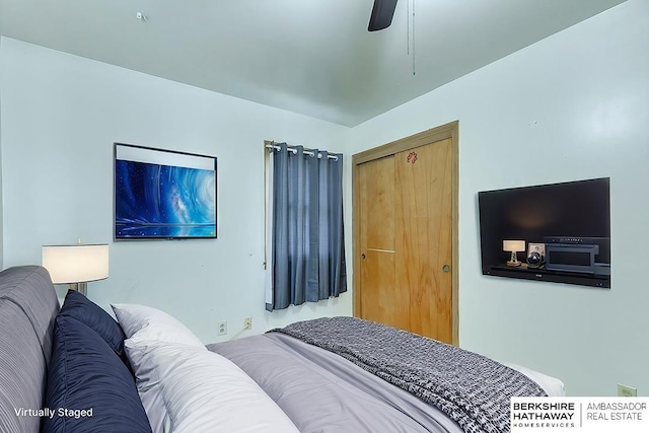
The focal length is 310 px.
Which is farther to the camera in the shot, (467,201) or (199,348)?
(467,201)

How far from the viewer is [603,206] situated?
73.4 inches

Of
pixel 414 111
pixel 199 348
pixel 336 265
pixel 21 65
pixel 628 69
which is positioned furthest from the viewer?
pixel 336 265

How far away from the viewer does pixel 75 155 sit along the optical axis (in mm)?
2314

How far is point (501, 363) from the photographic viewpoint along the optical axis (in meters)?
1.49

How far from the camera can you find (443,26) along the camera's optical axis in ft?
6.56

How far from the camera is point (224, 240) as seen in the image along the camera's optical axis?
9.79ft

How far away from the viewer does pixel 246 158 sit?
3.15 meters

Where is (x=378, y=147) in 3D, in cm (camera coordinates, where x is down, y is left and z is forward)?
(-79, -62, 357)

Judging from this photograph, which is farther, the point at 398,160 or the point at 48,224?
the point at 398,160

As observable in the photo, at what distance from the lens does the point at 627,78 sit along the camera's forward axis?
1807mm

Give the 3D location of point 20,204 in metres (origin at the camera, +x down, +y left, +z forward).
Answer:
(-0.08, 2.09, 2.14)

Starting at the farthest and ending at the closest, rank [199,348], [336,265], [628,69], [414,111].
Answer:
[336,265], [414,111], [628,69], [199,348]

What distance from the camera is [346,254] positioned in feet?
12.8

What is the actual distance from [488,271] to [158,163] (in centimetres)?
284

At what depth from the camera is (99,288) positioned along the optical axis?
2375 millimetres

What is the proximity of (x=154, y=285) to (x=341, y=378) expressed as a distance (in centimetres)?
196

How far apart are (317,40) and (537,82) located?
5.16 feet

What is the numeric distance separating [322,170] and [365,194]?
635 millimetres

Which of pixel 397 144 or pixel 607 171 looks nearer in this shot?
pixel 607 171

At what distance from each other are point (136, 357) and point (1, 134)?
211 centimetres

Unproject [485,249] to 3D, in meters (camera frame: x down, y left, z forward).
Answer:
(0.27, -1.28, 2.47)

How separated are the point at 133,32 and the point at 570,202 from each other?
3.07 m
